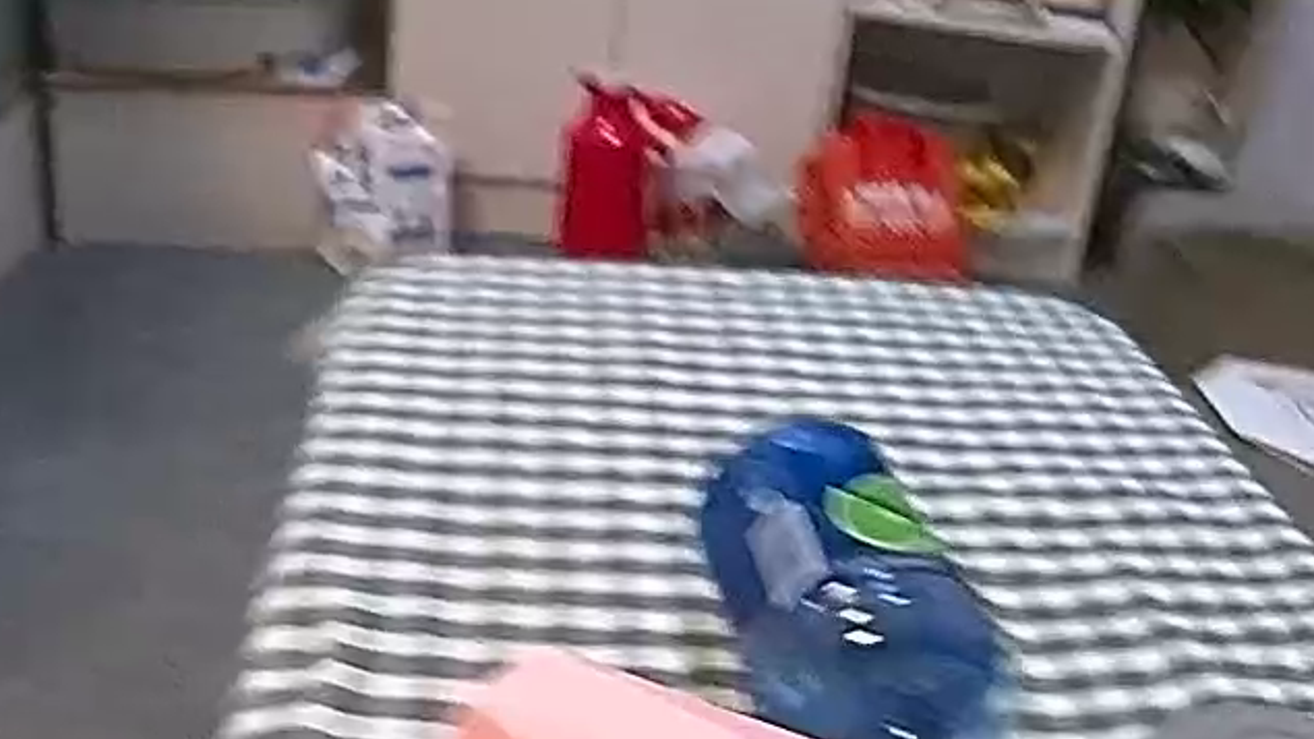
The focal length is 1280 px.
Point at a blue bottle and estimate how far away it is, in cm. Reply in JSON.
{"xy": [874, 648], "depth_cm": 31.7}
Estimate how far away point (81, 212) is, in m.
1.839
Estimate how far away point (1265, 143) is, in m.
2.172
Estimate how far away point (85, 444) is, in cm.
135.0
